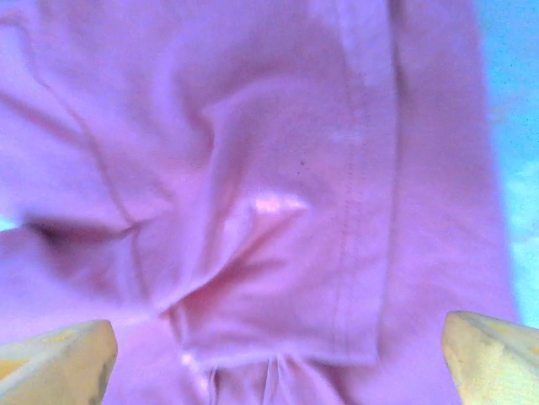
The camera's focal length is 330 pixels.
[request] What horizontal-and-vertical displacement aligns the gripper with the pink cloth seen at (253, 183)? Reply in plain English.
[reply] 0.4 inches to the left and 0.4 inches up to line up with the pink cloth.
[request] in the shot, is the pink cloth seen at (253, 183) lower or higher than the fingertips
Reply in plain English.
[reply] The pink cloth seen at (253, 183) is higher in the shot.
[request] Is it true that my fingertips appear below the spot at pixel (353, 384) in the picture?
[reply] No.
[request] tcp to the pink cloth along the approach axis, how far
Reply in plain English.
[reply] 3.4 inches.
